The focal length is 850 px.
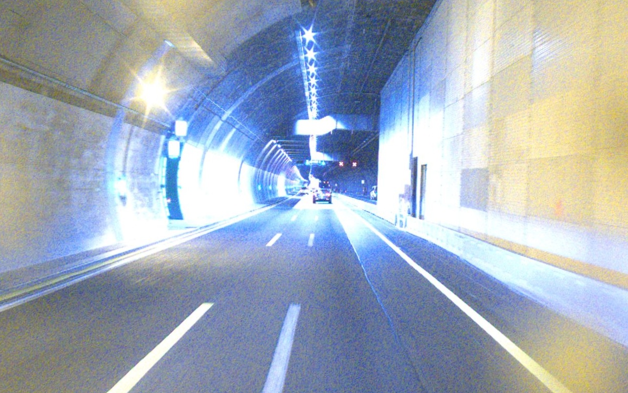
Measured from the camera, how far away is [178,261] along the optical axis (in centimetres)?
1793

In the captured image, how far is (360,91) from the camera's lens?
59709 millimetres

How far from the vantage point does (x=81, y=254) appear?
58.8ft

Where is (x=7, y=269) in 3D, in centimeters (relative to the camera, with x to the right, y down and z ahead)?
(-504, 114, 1426)

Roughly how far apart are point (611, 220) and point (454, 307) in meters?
2.49

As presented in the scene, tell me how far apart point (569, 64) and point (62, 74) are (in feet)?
31.0

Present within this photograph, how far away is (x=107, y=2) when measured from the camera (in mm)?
16376

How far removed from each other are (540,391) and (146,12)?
13.7 m

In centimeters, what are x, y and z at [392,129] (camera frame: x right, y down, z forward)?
(465, -376, 5019)

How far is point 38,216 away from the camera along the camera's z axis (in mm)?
16473

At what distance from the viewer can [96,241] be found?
19824mm

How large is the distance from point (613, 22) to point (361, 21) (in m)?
23.6

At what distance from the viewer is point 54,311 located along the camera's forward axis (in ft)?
34.9

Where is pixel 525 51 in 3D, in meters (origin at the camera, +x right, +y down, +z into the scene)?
(4.25, -2.78, 16.96)

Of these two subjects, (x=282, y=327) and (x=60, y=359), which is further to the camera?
(x=282, y=327)

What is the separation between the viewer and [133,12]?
17.9 meters

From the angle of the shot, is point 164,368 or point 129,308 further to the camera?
point 129,308

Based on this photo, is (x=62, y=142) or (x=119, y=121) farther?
(x=119, y=121)

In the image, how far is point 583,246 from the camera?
12.6 meters

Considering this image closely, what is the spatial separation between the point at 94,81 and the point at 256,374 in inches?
511

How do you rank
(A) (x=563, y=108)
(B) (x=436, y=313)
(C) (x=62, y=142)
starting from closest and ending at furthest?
(B) (x=436, y=313) → (A) (x=563, y=108) → (C) (x=62, y=142)

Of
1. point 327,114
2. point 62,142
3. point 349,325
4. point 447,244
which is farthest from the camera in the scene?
point 327,114

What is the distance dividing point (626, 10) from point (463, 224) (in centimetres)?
1302
